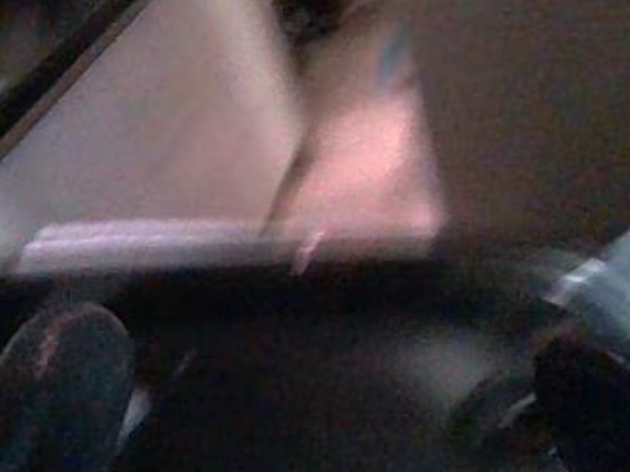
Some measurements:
The actual distance between the spot at pixel column 13, row 367 and the spot at pixel column 9, row 430 is close to 1 cm.
Looking through the camera, the spot at pixel column 172, row 77 is about 89 cm away.
The depth at the spot at pixel column 95, row 387 is 9 cm.
In the real scene, the spot at pixel column 172, row 77 and the spot at pixel column 205, row 104 are separated by 6 cm, point to point.
The photo places the spot at pixel column 0, row 388 at a depth of 7 cm.
Between the spot at pixel column 574, row 401 and the spot at pixel column 9, row 430, the object deeper in the scene is the spot at pixel column 574, row 401.
In camera coordinates, the spot at pixel column 13, row 367 has a depth of 8 cm.
The spot at pixel column 574, row 401 and the spot at pixel column 95, row 387 are 6 cm apart.
